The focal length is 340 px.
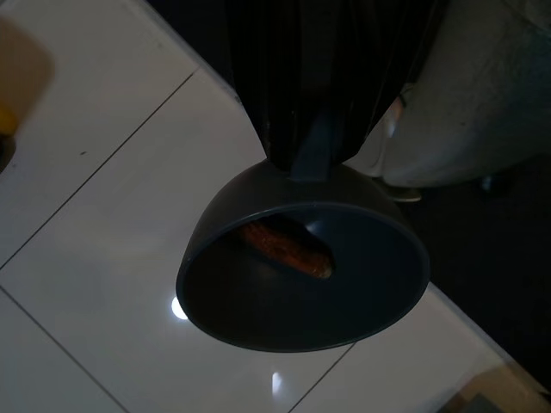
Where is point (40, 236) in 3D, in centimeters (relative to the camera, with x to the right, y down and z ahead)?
(-43.5, 5.0, 62.1)

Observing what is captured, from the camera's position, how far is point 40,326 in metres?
0.63

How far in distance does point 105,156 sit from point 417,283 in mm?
601

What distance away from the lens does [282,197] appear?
0.300 ft

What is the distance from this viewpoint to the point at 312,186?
0.09 meters

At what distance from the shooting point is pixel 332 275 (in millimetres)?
182

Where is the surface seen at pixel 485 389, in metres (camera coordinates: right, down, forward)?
(0.370, 0.320, 0.602)

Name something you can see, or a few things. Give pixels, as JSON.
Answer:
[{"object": "white tiled floor", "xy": [95, 197]}, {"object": "dark grey round bowl", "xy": [303, 274]}]

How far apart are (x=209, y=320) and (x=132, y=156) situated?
51.8cm

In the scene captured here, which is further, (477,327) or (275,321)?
(477,327)

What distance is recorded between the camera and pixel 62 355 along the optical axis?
2.093ft

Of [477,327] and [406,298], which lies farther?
[477,327]

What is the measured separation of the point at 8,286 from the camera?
2.039ft

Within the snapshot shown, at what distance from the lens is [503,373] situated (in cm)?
60.6

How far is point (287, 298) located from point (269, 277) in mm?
16

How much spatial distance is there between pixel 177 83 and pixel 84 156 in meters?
0.21

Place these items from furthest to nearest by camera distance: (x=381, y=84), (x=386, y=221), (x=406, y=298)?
(x=406, y=298) → (x=386, y=221) → (x=381, y=84)

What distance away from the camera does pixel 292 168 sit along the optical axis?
0.298ft
